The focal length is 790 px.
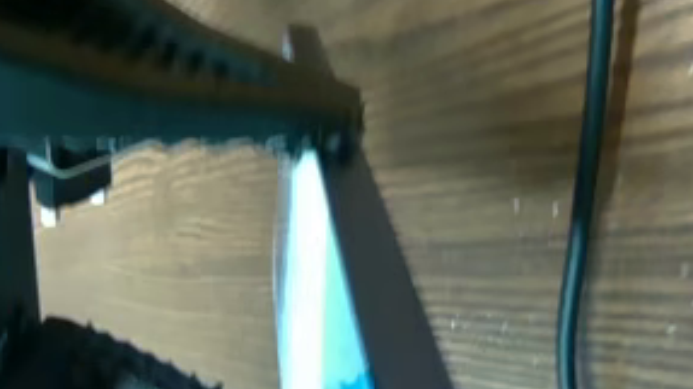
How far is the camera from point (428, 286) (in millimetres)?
235

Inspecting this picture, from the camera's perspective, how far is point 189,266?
1.323ft

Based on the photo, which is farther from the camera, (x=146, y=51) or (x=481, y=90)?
(x=481, y=90)

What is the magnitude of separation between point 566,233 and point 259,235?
165 millimetres

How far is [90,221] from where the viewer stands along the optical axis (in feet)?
1.813

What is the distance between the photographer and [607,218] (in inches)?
6.92

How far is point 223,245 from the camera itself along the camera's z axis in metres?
0.361

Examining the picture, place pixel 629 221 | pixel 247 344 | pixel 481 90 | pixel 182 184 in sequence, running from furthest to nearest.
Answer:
pixel 182 184
pixel 247 344
pixel 481 90
pixel 629 221

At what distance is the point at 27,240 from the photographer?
18.1 cm

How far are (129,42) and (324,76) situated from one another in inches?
1.24

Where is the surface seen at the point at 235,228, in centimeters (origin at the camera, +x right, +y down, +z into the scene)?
(-4.9, 1.5, 34.7)

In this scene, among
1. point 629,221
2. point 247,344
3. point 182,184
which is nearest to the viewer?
point 629,221

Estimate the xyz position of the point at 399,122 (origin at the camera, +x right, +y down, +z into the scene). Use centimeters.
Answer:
(1.6, -2.1, 23.4)

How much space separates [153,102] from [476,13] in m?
0.115

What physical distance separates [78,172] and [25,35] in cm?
10.9

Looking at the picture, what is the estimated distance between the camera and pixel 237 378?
374 mm

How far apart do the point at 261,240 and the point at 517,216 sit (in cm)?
14.8

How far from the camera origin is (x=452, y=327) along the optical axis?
228 mm

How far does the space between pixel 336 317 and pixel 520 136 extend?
0.374ft

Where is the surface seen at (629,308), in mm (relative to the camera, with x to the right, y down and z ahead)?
(63, 25, 175)

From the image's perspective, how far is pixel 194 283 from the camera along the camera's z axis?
400 mm

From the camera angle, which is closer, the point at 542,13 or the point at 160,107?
the point at 160,107

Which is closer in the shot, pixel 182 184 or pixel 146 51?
pixel 146 51
